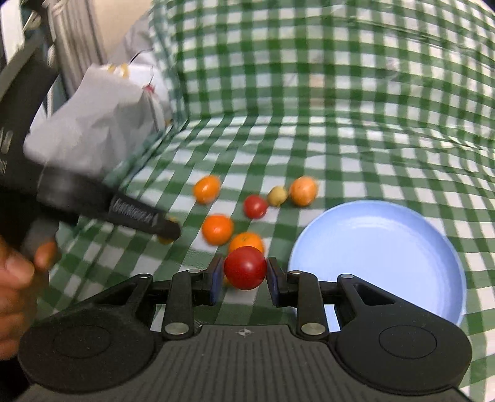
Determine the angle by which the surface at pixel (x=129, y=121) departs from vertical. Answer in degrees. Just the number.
6
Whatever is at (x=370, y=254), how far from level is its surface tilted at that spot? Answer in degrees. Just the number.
6
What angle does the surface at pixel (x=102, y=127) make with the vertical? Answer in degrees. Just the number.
15
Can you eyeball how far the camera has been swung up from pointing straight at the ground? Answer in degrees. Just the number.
48
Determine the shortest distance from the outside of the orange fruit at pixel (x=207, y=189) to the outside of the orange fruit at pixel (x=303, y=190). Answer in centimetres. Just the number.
9.8
